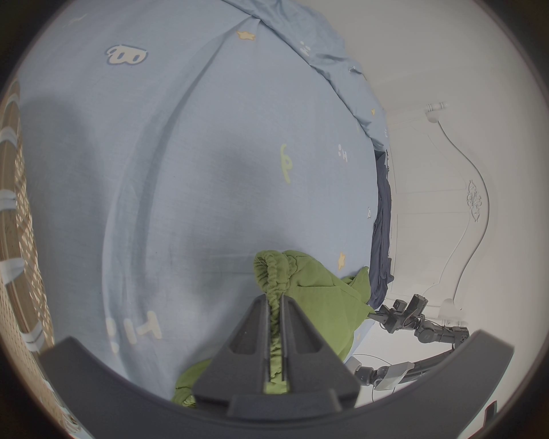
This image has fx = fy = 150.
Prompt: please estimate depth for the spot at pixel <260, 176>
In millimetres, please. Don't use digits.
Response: one hundred fifty-seven millimetres

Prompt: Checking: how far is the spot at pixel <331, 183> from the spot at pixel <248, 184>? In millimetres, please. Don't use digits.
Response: one hundred seventy-six millimetres

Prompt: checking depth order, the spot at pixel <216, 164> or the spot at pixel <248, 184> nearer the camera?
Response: the spot at pixel <216, 164>

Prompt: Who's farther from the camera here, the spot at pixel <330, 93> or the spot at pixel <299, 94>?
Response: the spot at pixel <330, 93>

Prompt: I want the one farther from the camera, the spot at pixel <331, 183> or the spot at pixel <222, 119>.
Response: the spot at pixel <331, 183>

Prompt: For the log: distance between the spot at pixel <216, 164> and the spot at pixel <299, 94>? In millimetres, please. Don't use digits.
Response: two hundred seventeen millimetres

